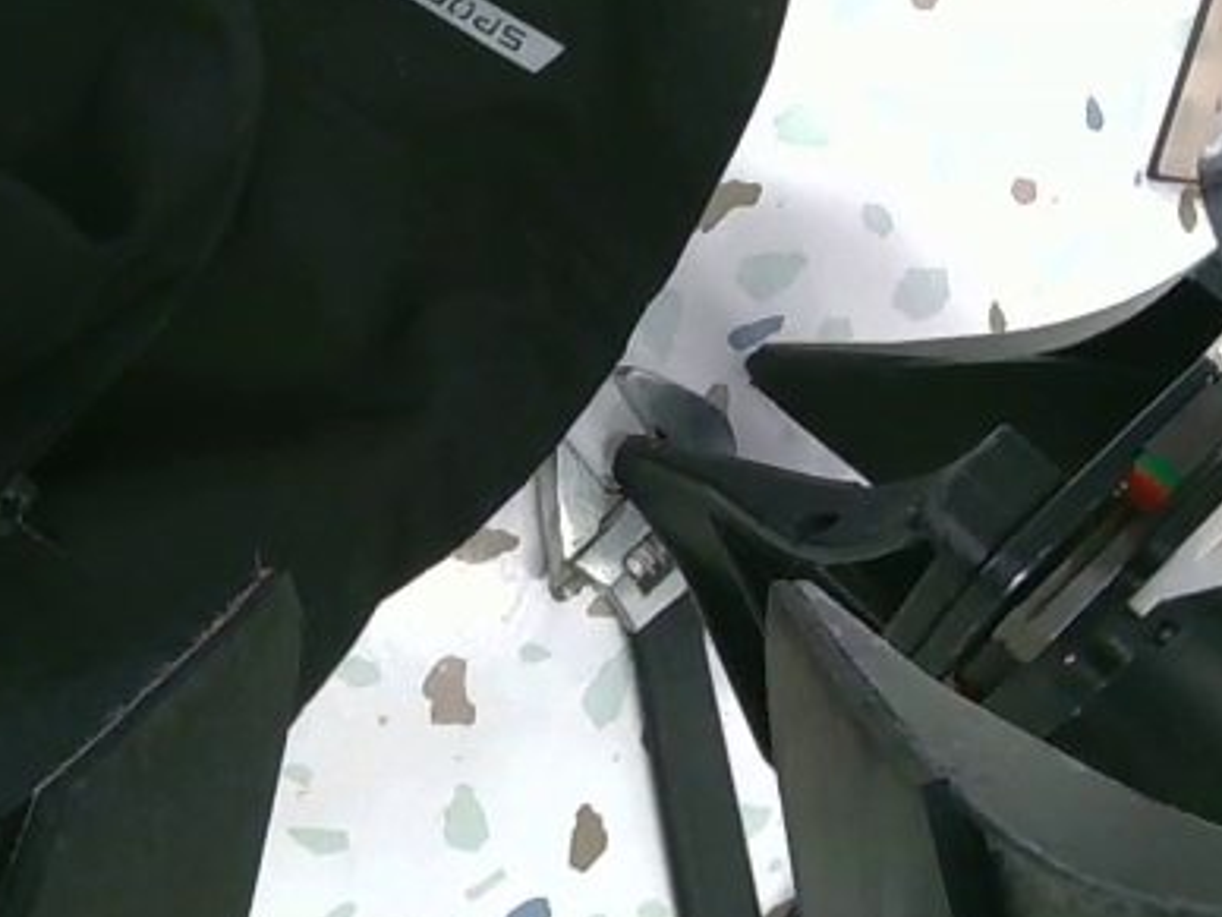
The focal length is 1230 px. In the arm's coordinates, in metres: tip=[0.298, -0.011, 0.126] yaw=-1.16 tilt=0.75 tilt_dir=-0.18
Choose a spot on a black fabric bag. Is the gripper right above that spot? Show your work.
Black fabric bag: pixel (168, 77)
Where the gripper would land: (307, 414)
Error right in the picture ≈ -0.029 m
Error up in the picture ≈ 0.061 m
Picture right, in the arm's axes = (cos(yaw), sin(yaw)) = (cos(-1.16), sin(-1.16)) = (0.399, -0.917)
Picture up, in the arm's axes = (-sin(yaw), cos(yaw)) = (0.917, 0.399)
Move = error right × picture right + error up × picture up = -0.029 × (0.399, -0.917) + 0.061 × (0.917, 0.399) = (0.044, 0.051) m
Target = tip + move = (0.298, -0.011) + (0.044, 0.051) = (0.342, 0.040) m
Length of the move = √(0.044² + 0.051²) = 0.067 m
Lined up (within 0.02 m)? 0.067 ≥ 0.02, so no
